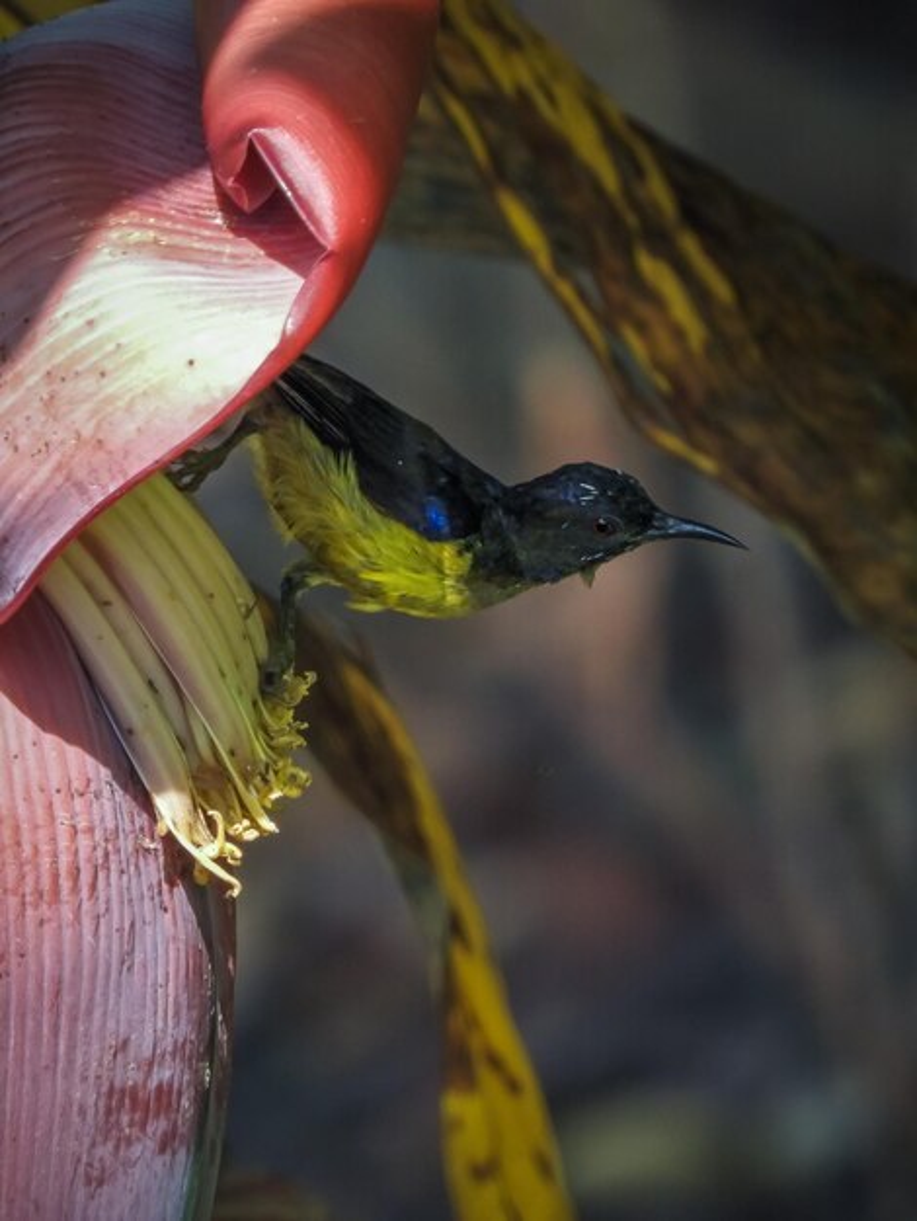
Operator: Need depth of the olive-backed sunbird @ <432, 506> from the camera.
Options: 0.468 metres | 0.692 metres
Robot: 0.468 metres
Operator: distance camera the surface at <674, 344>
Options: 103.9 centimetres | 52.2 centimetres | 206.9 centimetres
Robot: 52.2 centimetres
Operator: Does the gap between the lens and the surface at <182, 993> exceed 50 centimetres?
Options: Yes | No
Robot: No
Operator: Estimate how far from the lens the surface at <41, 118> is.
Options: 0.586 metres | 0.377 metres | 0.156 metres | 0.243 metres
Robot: 0.377 metres
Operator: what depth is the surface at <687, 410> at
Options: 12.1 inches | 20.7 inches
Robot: 20.7 inches
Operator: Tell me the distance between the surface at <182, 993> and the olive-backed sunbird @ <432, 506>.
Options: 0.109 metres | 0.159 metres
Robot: 0.109 metres
